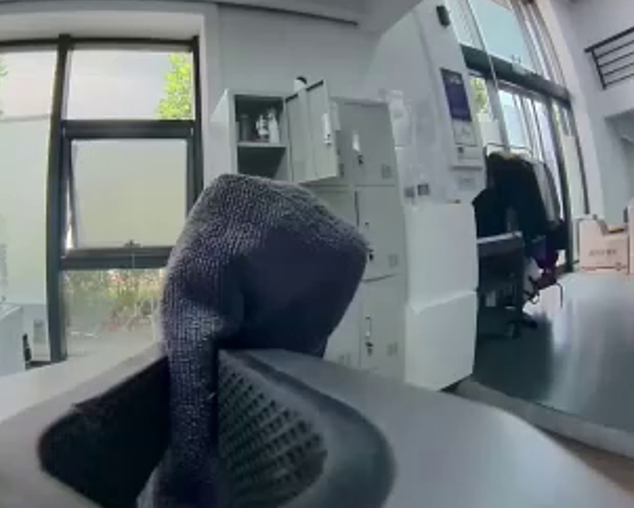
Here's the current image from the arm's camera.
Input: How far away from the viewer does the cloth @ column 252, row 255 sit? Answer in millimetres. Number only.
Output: 101
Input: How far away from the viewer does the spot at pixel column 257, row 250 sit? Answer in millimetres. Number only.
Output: 101
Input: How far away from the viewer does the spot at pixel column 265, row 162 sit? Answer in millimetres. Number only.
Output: 1626
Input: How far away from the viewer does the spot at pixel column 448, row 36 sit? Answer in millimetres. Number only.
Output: 2904
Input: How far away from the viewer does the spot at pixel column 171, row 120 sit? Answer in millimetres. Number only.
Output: 1829
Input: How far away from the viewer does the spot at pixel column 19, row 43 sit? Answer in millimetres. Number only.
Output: 1218
